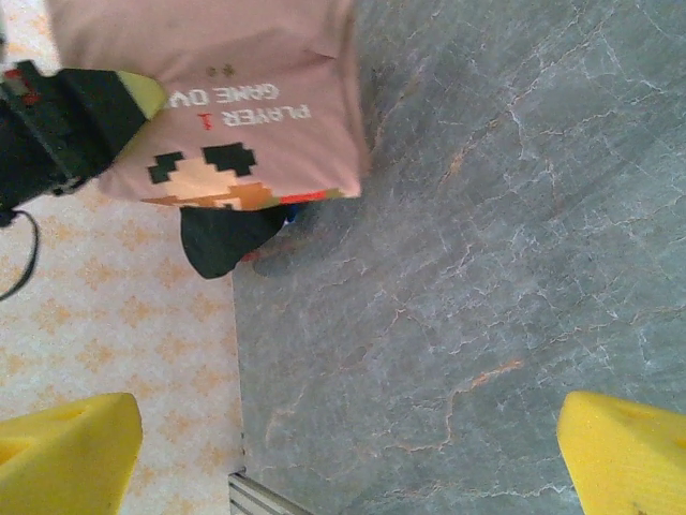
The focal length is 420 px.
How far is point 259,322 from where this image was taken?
0.68 metres

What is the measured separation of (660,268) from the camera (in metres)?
0.23

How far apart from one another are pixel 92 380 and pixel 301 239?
1.490ft

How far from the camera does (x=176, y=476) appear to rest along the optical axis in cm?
74.2

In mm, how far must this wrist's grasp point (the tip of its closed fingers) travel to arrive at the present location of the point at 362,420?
393

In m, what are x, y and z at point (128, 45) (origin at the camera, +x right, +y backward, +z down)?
(-0.155, -0.293, -0.147)

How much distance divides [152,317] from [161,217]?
0.20 m

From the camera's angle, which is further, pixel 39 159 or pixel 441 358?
pixel 441 358

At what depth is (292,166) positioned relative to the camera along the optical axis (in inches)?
13.78

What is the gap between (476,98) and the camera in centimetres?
33.9

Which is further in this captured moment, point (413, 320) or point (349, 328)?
point (349, 328)

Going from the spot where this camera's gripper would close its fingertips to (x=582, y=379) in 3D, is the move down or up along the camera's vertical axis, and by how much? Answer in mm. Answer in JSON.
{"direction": "down", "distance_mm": 46}

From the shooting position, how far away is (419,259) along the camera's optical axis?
15.32 inches

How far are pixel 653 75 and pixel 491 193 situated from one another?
0.399 feet

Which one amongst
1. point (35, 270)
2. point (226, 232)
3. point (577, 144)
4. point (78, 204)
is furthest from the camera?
point (78, 204)

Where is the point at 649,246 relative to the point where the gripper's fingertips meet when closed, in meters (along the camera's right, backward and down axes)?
(0.174, -0.146, -0.040)

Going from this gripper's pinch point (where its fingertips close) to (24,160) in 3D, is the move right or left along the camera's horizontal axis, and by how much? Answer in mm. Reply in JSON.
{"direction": "left", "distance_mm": 189}

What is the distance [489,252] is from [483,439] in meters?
0.15

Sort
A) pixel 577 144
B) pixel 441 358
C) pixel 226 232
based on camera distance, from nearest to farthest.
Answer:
1. pixel 577 144
2. pixel 441 358
3. pixel 226 232

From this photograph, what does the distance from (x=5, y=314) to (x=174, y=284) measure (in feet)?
0.85

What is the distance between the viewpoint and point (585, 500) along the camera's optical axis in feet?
0.28

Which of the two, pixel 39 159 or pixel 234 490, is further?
pixel 234 490

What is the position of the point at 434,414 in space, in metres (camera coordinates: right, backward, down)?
(0.078, -0.373, 0.143)

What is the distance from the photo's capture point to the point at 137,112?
0.29 metres

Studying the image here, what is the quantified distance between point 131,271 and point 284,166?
0.56 metres

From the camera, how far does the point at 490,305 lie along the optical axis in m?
0.33

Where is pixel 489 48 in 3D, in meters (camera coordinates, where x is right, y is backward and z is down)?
(0.112, -0.328, -0.162)
